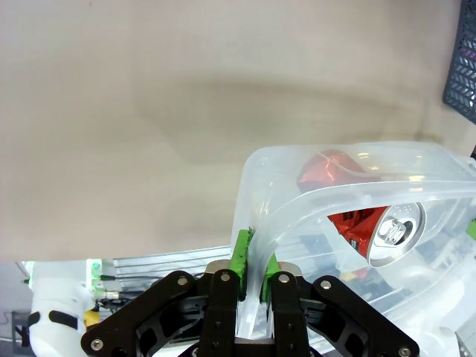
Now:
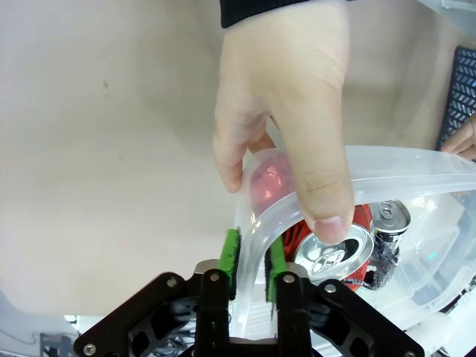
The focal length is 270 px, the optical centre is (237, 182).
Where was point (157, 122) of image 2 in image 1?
out of view
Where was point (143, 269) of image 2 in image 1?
[102, 181]
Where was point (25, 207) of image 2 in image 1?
out of view
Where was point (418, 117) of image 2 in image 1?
[432, 27]
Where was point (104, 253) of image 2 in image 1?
[51, 154]
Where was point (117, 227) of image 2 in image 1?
[71, 109]
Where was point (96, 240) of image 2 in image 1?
[42, 132]
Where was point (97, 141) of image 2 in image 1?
out of view
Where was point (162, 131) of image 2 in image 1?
out of view
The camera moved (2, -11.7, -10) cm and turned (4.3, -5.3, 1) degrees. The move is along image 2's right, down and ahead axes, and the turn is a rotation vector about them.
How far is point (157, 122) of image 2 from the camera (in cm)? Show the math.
Same point in image 1: out of view, so can't triangulate
Depth ~ 29.4 cm
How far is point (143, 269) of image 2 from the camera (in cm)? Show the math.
Same point in image 1: (102, 181)
Lens distortion: too large to triangulate
Depth ~ 40.4 cm
